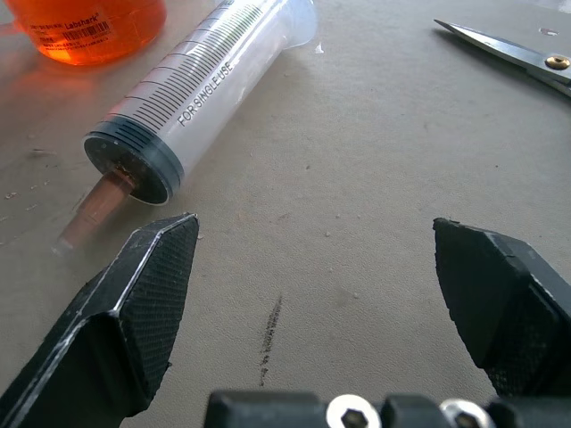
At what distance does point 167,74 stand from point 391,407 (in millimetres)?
145

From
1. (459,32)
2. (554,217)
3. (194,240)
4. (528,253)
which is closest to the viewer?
(528,253)

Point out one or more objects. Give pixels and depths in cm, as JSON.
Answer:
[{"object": "syringe", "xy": [200, 86], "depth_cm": 15.2}]

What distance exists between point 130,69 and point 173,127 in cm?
9.6

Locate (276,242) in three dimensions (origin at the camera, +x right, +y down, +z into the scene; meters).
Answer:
(-0.002, 0.012, 0.139)

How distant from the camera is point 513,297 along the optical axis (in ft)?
0.219

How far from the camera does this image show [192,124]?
147mm

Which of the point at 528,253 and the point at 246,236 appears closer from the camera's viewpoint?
the point at 528,253

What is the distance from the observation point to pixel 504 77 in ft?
0.621

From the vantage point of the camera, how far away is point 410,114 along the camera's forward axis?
17.6 cm

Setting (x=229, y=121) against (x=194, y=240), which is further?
(x=229, y=121)

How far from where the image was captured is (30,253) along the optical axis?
5.47 inches

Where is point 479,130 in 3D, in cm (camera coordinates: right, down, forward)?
(9.6, -4.0, 16.8)

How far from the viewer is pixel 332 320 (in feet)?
0.396

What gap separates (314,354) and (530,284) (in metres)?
0.070

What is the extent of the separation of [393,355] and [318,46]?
17.7cm

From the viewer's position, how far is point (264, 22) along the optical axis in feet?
0.587

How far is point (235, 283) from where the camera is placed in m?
0.130
